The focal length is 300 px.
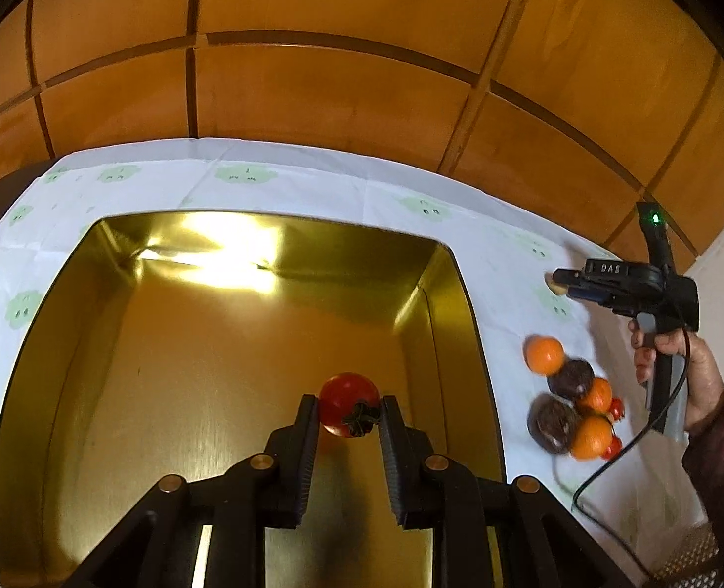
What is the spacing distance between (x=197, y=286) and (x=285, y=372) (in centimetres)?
9.6

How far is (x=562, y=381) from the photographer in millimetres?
216

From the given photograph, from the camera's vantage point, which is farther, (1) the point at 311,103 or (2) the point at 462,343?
(1) the point at 311,103

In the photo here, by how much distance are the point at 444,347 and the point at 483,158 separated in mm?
333

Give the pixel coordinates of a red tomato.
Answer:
[349,403]

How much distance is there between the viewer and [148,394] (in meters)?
0.149

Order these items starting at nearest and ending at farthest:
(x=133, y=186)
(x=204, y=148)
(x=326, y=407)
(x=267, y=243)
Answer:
1. (x=326, y=407)
2. (x=267, y=243)
3. (x=133, y=186)
4. (x=204, y=148)

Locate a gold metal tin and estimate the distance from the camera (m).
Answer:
(101,325), 0.165 m

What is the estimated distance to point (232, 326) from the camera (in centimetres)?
19.3

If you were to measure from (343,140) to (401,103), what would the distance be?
0.318 ft

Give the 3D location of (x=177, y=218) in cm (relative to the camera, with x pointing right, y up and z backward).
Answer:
(-13.2, 5.8, -18.7)

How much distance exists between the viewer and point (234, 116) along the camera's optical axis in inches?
13.89

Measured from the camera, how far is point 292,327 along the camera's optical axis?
20.3 centimetres

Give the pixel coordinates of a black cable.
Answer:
(600,471)

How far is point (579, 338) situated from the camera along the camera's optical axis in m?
0.286

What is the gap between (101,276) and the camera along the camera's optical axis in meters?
0.177

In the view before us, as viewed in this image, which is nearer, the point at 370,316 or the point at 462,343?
the point at 462,343

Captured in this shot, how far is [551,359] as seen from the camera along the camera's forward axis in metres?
0.217

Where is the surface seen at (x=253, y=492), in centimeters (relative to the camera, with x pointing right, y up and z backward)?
(-2.5, -4.6, -5.6)

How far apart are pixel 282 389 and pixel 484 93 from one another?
1.370 feet
